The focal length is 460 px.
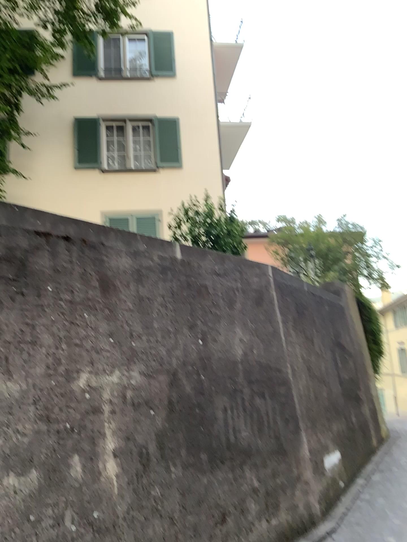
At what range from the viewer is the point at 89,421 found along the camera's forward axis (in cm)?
275

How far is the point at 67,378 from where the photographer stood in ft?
8.91

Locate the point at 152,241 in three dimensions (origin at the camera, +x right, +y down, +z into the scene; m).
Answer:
(-0.42, -0.23, 3.70)

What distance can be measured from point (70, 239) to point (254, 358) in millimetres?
2278

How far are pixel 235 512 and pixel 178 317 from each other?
159 cm

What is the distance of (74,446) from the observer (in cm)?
263

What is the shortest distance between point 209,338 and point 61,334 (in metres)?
1.54

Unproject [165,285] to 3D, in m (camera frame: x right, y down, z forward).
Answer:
(-0.32, 0.13, 3.71)

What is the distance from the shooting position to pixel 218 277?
14.3 ft

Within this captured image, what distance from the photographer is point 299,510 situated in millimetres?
4387

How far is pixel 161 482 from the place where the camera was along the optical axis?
3084 mm

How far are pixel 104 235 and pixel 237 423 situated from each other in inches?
79.6

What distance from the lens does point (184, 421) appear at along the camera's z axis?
3447 mm

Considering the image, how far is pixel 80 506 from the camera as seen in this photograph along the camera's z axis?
8.33 ft

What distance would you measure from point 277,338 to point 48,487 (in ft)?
9.86

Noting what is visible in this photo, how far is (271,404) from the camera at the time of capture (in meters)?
4.51

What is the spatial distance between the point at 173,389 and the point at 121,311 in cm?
74

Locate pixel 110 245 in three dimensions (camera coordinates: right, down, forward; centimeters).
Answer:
(-68, -17, 330)
